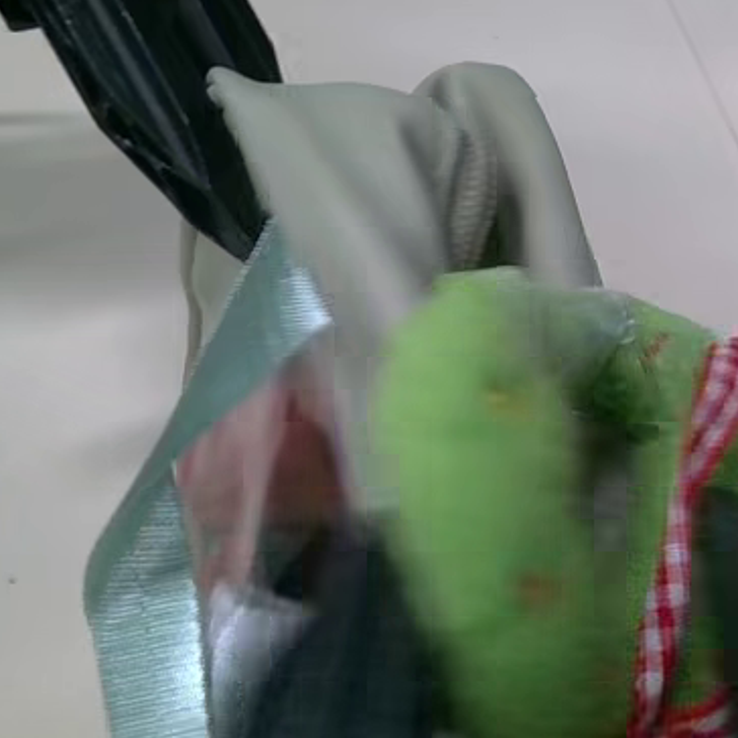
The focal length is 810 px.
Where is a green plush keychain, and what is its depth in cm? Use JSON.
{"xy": [526, 394], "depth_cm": 8.0}
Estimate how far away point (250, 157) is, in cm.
12.5
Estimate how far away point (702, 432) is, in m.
0.093
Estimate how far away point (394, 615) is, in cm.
7.3
